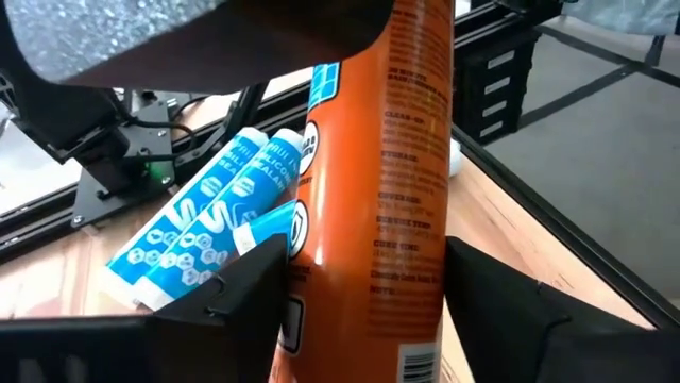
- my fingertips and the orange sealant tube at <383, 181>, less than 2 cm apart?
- No.
